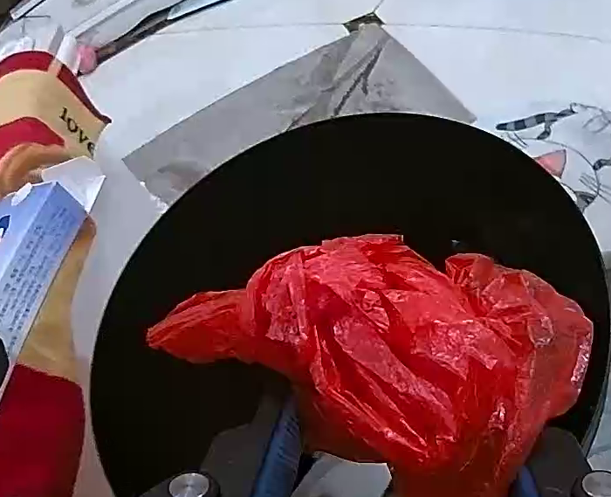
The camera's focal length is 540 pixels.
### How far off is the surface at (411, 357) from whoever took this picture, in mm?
It's 89 mm away.

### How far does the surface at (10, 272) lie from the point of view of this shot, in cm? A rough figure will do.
It's about 15 cm away.

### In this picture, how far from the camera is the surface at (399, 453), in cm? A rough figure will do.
Roughly 8 cm from the viewpoint.

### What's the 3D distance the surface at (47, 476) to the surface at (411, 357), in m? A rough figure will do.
It comes to 0.18 m.

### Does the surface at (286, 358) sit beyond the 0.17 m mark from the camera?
no

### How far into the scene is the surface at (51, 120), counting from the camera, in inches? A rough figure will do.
Maybe 16 in.

